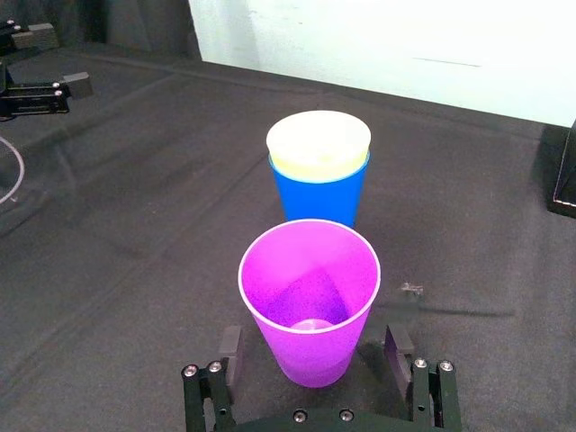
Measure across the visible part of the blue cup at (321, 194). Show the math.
True size ≈ 5.2 cm
Opposite edges: (280, 196), (360, 194)
Size in pixels = √((360 - 280)² + (196 - 194)²) = 80 px
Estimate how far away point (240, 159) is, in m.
0.373
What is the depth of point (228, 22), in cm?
84.3
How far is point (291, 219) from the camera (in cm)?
24.4
